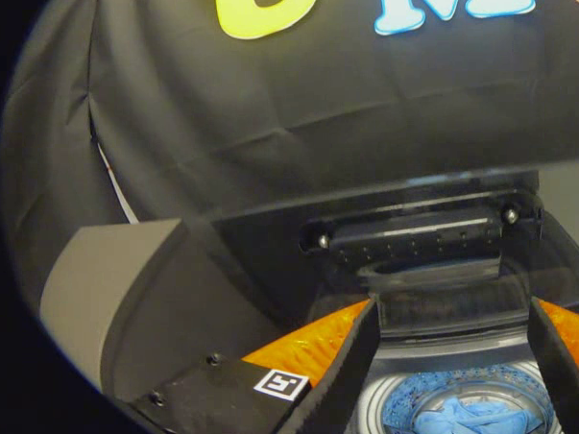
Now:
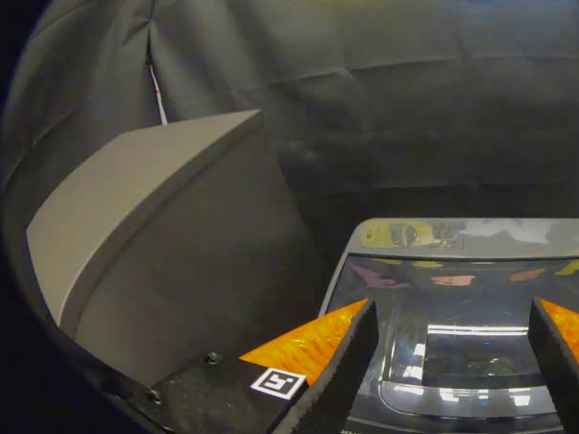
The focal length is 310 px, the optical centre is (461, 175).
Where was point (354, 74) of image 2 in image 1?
[293, 132]
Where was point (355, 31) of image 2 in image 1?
[285, 85]
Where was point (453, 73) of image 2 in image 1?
[391, 117]
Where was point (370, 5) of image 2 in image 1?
[295, 55]
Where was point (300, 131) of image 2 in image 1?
[252, 195]
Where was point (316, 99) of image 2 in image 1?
[260, 161]
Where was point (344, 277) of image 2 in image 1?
hidden
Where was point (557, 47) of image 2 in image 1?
[496, 73]
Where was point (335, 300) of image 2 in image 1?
hidden
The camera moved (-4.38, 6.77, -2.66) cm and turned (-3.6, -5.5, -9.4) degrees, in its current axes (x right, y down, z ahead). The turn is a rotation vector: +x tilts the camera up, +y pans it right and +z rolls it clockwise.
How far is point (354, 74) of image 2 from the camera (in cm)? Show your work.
Same point in image 1: (293, 132)
Lens distortion: too large to triangulate
Depth by eye ≈ 69.7 cm
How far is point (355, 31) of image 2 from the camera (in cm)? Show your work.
Same point in image 1: (285, 85)
Lens distortion: too large to triangulate
Depth by eye ≈ 64.4 cm
